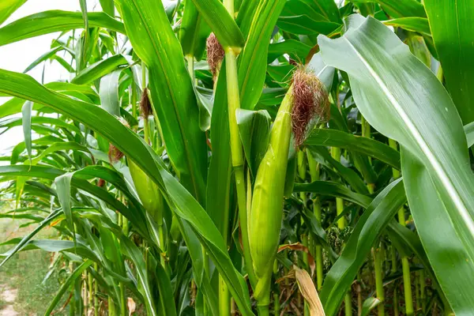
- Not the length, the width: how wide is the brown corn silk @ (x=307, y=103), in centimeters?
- approx. 4.4 cm
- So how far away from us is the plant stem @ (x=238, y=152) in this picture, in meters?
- approx. 0.735 m
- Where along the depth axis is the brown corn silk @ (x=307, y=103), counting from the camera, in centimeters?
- approx. 70.9 cm
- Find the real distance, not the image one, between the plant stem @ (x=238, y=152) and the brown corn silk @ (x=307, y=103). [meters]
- approx. 0.106 m
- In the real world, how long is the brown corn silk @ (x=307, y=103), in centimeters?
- approx. 9.0 cm
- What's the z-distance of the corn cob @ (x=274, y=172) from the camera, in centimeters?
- approx. 67.7 cm
